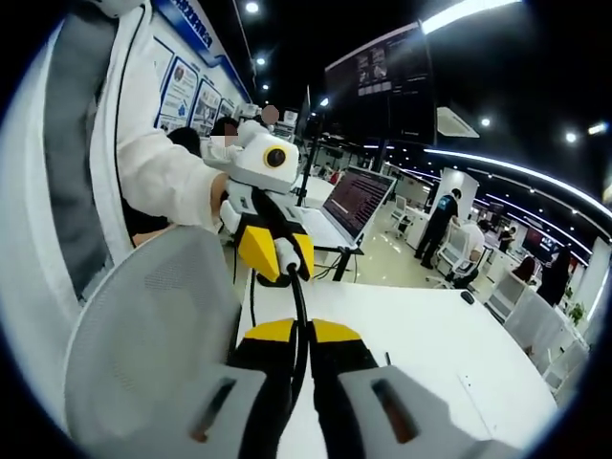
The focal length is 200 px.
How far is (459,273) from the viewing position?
6.747 ft

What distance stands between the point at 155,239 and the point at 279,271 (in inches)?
8.26

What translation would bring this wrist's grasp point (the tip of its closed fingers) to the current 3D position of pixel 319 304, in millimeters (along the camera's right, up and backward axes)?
(37, -147, -422)

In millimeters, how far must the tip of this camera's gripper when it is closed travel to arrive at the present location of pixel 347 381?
77

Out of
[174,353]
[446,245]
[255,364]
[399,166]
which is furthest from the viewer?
[399,166]

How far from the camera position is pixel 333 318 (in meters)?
0.503

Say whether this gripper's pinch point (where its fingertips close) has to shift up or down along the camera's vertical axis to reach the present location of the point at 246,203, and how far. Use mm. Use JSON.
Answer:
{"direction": "up", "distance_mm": 89}

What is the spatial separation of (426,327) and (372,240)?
3.343 metres

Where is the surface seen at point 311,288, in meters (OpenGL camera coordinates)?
(0.018, -0.177, -0.610)

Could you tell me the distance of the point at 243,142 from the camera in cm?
21.6

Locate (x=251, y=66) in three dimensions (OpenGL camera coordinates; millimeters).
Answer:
(-1039, 3213, -2850)

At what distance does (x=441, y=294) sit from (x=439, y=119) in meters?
3.043

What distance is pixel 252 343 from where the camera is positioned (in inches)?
3.03

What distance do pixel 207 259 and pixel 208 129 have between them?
322.5cm

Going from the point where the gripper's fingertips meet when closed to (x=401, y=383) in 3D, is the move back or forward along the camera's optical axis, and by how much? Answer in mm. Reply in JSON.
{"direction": "back", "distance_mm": 80}

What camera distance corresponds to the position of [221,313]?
364mm

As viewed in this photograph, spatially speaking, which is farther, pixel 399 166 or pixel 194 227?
pixel 399 166

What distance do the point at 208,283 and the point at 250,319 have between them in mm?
142

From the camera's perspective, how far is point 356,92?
588 millimetres

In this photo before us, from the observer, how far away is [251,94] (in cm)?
392.0

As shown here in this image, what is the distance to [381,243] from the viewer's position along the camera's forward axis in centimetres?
374.8

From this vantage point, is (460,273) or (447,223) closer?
(460,273)

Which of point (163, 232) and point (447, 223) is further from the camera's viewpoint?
point (447, 223)

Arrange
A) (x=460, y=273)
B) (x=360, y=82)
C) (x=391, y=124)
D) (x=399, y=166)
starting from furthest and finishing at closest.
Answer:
(x=399, y=166) → (x=460, y=273) → (x=360, y=82) → (x=391, y=124)

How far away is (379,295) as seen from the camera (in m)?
0.664

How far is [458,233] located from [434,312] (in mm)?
2226

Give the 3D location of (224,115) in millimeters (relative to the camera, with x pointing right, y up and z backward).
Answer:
(-1551, 2221, -3174)
